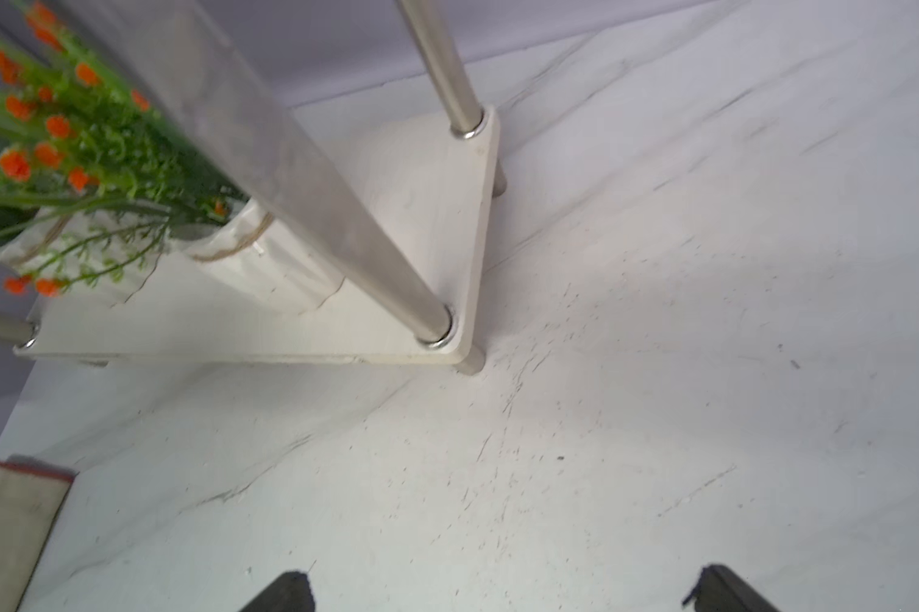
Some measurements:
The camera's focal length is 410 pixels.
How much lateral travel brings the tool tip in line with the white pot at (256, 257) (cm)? left: 15.3
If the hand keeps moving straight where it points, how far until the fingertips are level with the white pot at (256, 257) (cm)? 18.9
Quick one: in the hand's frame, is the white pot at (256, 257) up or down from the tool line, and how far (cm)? up: 2.6
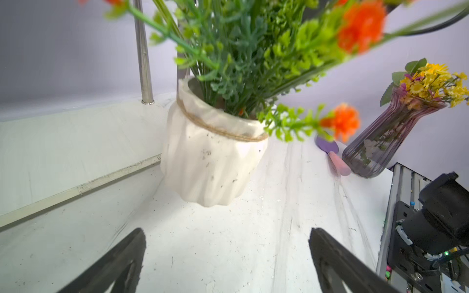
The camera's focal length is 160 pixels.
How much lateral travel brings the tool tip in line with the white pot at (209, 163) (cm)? left: 1.6
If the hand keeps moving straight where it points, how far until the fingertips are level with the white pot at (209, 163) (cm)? 4.2
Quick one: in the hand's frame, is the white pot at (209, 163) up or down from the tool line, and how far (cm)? up: 2.1
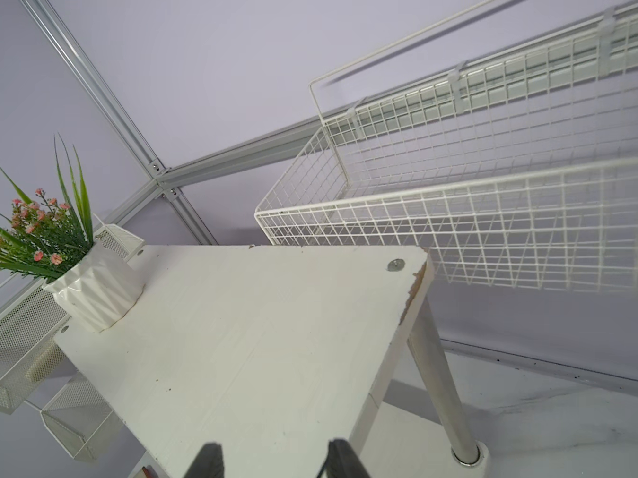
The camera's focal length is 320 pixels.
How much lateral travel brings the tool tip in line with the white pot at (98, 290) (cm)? left: 21.1
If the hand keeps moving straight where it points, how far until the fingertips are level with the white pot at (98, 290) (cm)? 27.2
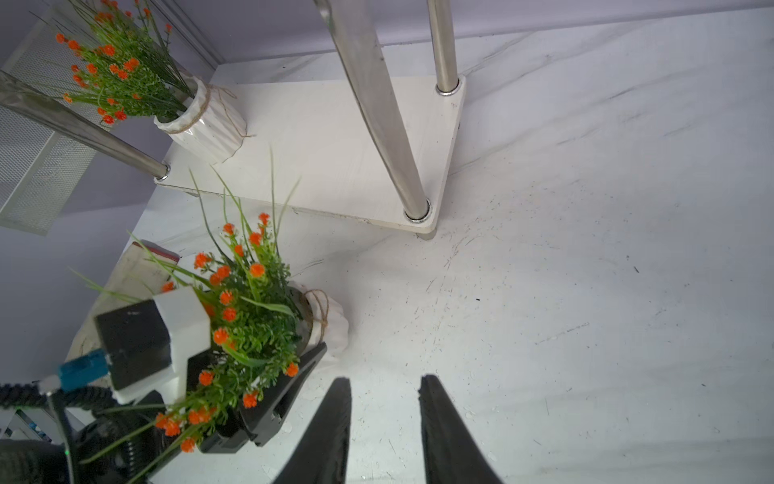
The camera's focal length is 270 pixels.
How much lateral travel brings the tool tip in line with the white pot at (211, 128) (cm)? left: 25.3
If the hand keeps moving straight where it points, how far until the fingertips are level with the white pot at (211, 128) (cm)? 35.3
